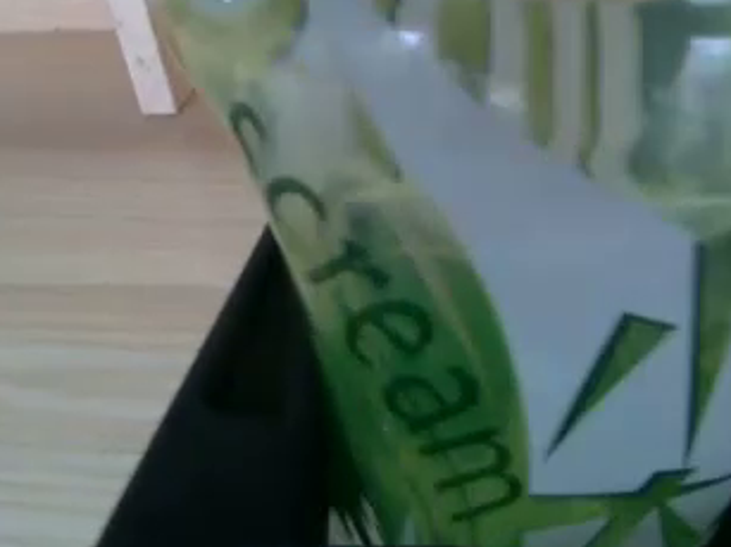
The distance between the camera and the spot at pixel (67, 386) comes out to 252 mm.
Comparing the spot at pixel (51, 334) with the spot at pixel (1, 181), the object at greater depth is the spot at pixel (1, 181).
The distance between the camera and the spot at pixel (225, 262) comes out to 287 mm.
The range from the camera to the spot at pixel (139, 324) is 269 mm.
